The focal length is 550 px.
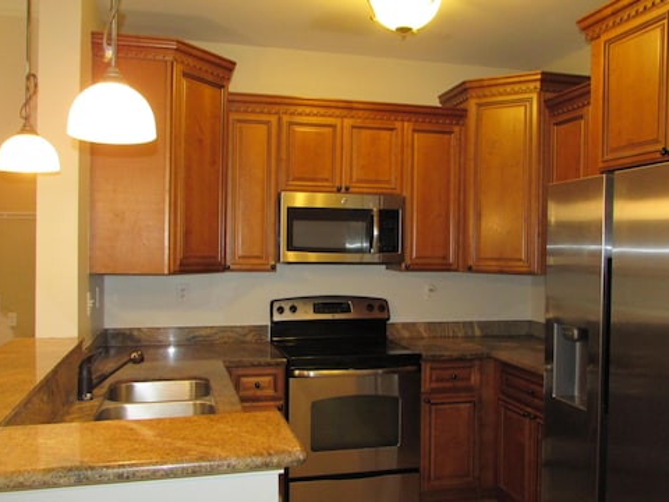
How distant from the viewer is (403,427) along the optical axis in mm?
3013

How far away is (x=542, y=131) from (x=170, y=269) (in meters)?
2.20

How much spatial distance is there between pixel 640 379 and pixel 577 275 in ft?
1.54

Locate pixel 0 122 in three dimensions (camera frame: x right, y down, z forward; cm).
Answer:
(-173, -67, 282)

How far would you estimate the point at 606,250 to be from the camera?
6.75ft

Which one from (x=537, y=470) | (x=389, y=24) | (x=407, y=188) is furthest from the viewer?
(x=407, y=188)

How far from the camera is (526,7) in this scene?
2.79m

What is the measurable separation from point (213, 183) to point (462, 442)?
1998 millimetres

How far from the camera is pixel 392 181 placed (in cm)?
331

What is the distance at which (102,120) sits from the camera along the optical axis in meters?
1.32

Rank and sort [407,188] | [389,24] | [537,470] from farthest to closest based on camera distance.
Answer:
[407,188], [537,470], [389,24]

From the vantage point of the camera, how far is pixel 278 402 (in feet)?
9.43

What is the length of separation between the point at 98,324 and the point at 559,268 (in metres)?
2.36

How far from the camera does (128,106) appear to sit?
4.37 ft

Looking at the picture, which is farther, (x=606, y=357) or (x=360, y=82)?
(x=360, y=82)

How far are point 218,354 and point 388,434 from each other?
1025 mm

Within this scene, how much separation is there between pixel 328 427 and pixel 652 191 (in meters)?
1.90

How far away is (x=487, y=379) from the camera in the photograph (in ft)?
10.3

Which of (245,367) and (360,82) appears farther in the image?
(360,82)

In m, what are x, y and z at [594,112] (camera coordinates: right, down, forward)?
(1.11, -0.59, 2.35)

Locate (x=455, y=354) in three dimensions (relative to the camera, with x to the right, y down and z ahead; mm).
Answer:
(680, 586, 3101)

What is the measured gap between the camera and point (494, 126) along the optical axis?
328 cm

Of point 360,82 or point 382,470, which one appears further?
point 360,82
